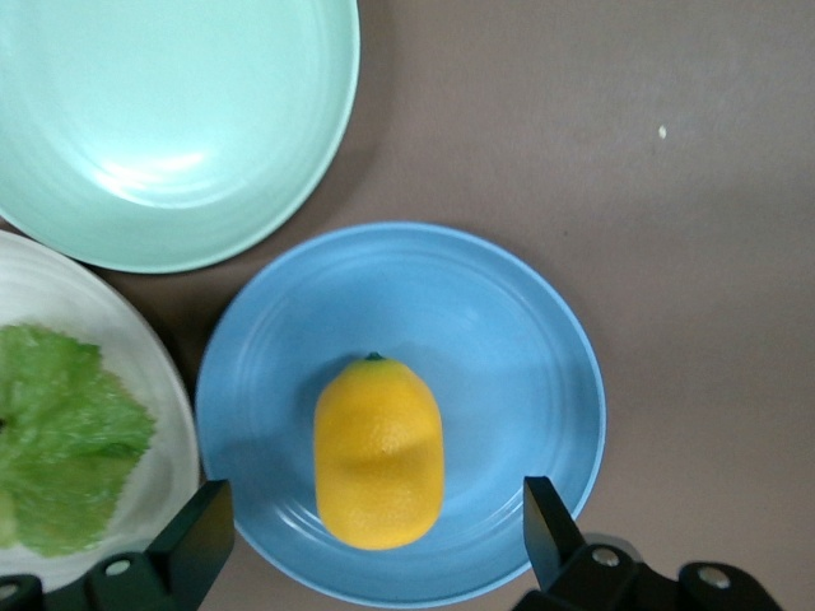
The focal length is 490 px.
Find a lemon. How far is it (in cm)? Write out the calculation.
Pixel: (380, 453)
Opposite edges: (378, 358), (378, 549)
Apparent size = 549 - 358 = 191 px
Real size ≈ 8.0 cm
Distance = focal length * real size / apparent size = 490 * 8.0 / 191 = 20.5 cm
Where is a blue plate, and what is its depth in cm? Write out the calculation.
Pixel: (511, 320)
Opposite edges: (196, 415), (605, 415)
Apparent size = 605 - 196 = 409 px
Real size ≈ 19.4 cm
Distance = focal length * real size / apparent size = 490 * 19.4 / 409 = 23.2 cm
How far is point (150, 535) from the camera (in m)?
0.25
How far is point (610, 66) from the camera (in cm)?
22.9
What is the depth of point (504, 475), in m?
0.26
